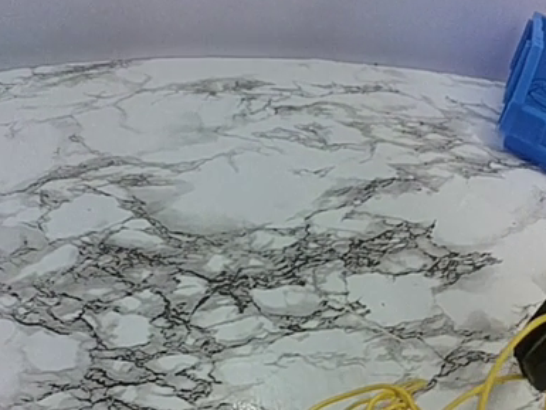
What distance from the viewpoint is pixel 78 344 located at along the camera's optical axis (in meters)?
0.233

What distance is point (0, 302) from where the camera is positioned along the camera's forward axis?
0.801 feet

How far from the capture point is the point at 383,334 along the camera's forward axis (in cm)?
25.9

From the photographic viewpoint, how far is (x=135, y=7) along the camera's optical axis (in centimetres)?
48.0

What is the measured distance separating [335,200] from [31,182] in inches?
8.80

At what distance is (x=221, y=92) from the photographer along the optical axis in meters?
0.449

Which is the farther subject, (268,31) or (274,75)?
(268,31)

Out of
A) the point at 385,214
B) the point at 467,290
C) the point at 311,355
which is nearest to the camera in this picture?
the point at 311,355

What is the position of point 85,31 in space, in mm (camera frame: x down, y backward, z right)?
(-192, -483, -208)

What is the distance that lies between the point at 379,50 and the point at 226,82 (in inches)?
8.90

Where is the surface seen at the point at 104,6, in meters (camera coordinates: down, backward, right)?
(-0.214, -0.470, -0.185)

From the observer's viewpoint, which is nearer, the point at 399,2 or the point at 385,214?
the point at 385,214

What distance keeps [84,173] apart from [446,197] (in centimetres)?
28.0

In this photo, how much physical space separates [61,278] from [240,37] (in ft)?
1.198

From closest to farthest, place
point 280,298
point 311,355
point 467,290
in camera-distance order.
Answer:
point 311,355
point 280,298
point 467,290

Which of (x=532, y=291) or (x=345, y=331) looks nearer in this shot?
(x=345, y=331)

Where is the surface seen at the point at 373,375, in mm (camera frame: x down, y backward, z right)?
(90, -238, 52)

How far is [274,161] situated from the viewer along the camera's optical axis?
37.2 cm

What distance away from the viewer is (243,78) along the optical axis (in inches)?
18.73

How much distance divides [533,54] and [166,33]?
38.3 cm

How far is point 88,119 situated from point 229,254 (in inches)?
7.67

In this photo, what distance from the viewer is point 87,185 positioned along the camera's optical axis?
327 mm

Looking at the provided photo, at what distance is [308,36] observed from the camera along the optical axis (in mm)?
549
